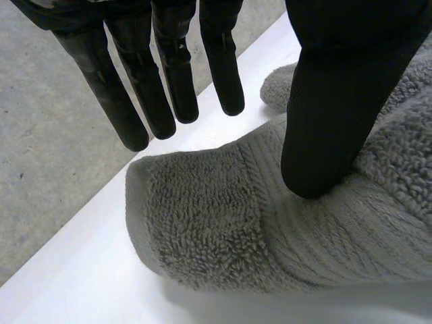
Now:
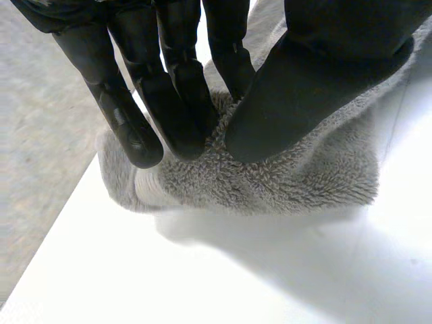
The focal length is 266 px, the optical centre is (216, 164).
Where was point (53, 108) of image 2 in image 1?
[71, 123]
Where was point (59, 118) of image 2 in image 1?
[74, 136]
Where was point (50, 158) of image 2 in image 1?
[49, 180]
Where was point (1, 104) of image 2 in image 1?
[15, 106]
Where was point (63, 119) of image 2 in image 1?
[79, 138]
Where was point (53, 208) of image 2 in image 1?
[31, 244]
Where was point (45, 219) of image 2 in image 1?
[15, 256]
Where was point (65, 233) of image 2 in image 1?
[31, 279]
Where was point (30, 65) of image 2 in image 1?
[62, 75]
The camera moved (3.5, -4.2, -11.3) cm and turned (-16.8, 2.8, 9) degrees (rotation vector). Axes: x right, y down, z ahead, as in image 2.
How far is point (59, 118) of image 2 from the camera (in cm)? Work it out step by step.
Same point in image 1: (74, 136)
Lens distortion: small
Without the rotation = (74, 136) rotated by (16.8, -2.8, -9) degrees = (37, 77)
Parallax in y = 77 − 118 = -41 px
Pixels from centre = 77 − 164 = -87 px
Depth = (focal length × move down − pixels from centre × move ahead) ÷ parallax = (266 × (-4.2) − (-87) × (-11.3)) ÷ (-41) = (-1117.2 − 983.1) ÷ (-41) = -2100.3 ÷ (-41) = 51.2 cm
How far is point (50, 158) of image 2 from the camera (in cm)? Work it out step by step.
Same point in image 1: (49, 180)
Lens distortion: small
Without the rotation = (49, 180) rotated by (16.8, -2.8, -9) degrees = (27, 129)
Parallax in y = 129 − 158 = -29 px
Pixels from centre = 129 − 164 = -35 px
Depth = (focal length × move down − pixels from centre × move ahead) ÷ parallax = (266 × (-4.2) − (-35) × (-11.3)) ÷ (-29) = (-1117.2 − 395.5) ÷ (-29) = -1512.7 ÷ (-29) = 52.2 cm
